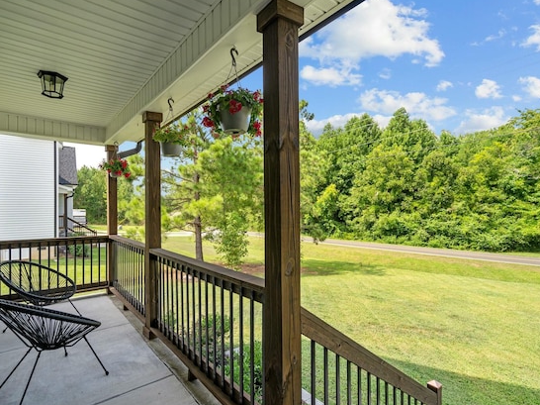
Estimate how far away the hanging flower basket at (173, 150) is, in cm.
290.8
